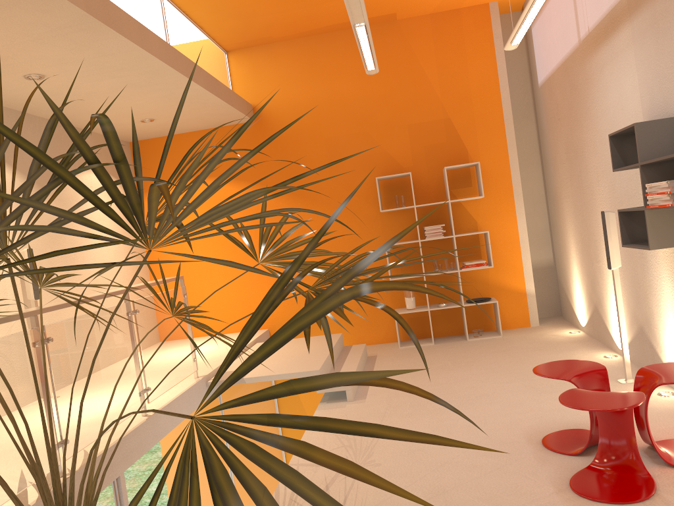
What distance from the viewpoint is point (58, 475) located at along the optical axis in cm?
212

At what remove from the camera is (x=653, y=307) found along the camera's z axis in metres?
4.32

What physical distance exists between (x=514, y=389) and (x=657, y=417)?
1.14 m

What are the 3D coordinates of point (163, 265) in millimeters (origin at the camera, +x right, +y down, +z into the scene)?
(-2231, 165, 7510)

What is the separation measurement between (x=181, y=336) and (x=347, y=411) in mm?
1488

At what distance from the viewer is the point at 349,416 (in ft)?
14.9

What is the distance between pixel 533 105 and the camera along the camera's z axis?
7.31 metres

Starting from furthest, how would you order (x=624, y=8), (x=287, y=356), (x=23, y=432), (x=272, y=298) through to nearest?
1. (x=287, y=356)
2. (x=624, y=8)
3. (x=23, y=432)
4. (x=272, y=298)

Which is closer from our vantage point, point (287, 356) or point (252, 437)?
point (252, 437)

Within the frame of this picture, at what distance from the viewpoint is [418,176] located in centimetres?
704

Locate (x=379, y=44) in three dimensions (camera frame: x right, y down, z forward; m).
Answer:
(0.51, -2.51, 7.02)

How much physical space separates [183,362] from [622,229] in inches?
137

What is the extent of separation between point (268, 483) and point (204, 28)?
16.9ft

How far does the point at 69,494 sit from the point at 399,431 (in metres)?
1.55

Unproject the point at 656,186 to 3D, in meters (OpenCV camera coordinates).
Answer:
(1.85, -0.38, 3.38)

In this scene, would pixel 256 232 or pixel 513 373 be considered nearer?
pixel 513 373

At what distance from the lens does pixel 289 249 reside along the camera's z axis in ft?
9.44

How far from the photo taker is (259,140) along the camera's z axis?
7.27 metres

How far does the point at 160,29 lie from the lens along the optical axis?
208 inches

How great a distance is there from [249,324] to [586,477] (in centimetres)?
254

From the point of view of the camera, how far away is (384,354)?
6.57m

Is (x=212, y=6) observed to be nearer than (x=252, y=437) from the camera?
No

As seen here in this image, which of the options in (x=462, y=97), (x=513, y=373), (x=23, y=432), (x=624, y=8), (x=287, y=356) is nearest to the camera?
(x=23, y=432)
